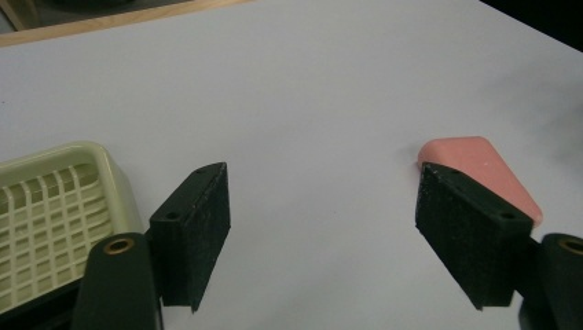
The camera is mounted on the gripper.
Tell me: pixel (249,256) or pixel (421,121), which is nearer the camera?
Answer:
Pixel (249,256)
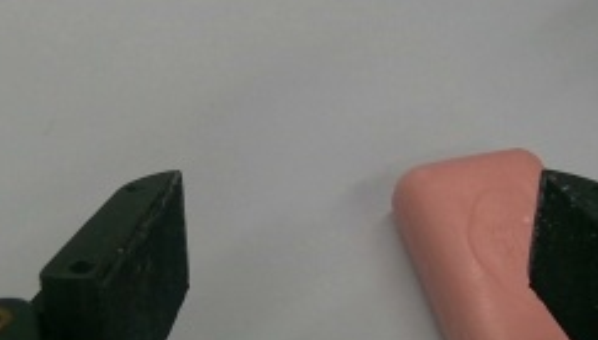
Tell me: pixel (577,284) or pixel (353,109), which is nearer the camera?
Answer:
Pixel (577,284)
